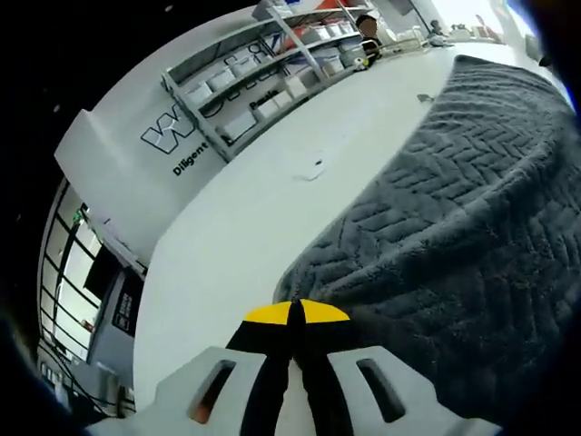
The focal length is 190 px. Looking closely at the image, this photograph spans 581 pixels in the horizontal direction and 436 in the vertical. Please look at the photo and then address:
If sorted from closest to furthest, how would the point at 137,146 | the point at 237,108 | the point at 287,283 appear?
1. the point at 287,283
2. the point at 137,146
3. the point at 237,108

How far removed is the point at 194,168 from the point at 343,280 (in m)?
2.42

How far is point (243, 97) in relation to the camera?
2.14 m

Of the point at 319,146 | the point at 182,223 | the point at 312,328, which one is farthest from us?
the point at 182,223

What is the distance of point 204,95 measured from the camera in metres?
1.55

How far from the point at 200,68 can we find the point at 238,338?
277.0cm

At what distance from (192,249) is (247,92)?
8.350ft

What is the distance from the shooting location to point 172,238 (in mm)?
504

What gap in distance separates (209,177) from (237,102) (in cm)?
106.0

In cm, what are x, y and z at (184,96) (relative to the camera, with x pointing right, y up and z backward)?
(-101.0, 111.0, -130.7)

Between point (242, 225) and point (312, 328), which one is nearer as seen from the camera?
point (312, 328)

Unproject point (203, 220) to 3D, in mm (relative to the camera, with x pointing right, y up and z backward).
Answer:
(-205, -7, -404)

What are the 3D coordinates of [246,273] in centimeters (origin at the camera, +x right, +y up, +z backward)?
(-4.8, -5.7, -18.4)

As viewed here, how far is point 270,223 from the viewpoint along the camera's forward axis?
0.22 meters

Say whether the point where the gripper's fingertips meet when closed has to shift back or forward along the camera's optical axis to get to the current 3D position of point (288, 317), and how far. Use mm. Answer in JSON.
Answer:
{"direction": "back", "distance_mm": 33}

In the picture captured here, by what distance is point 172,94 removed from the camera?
1606 millimetres

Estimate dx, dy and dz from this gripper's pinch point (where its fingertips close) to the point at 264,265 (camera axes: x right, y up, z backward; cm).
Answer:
(-2.5, 0.4, -5.3)

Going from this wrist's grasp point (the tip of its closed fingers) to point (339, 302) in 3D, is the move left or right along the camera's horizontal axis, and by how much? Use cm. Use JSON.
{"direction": "right", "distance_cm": 3.0}

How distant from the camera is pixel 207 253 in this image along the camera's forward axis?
271mm

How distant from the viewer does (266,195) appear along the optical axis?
0.29 meters

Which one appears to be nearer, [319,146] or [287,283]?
[287,283]

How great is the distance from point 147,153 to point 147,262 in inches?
51.25

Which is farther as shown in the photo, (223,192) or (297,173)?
(223,192)

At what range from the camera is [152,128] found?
166.3 centimetres

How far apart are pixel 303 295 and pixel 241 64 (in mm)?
2410

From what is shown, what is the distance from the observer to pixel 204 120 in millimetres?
1484

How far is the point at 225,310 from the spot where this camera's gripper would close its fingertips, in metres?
0.08
